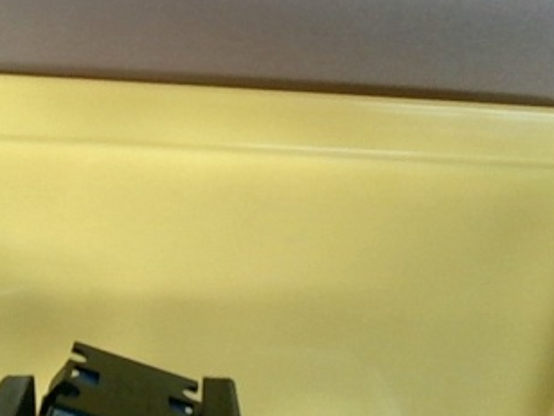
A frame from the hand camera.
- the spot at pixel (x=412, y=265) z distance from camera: 22.4 centimetres
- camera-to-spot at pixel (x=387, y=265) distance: 22.2 centimetres
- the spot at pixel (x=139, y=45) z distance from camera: 17.9 centimetres
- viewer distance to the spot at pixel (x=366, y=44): 19.3 centimetres
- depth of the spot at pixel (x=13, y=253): 19.4 centimetres
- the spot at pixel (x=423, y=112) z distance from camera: 17.7 centimetres
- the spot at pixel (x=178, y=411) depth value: 15.5 centimetres
